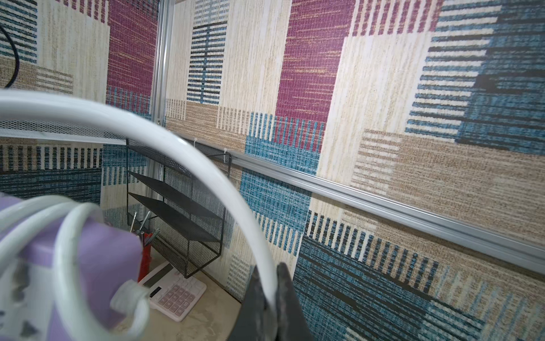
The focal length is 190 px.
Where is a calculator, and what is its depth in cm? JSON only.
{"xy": [176, 293], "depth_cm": 51.3}
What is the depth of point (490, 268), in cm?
30.0
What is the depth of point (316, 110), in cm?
42.7
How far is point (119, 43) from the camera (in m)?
0.60
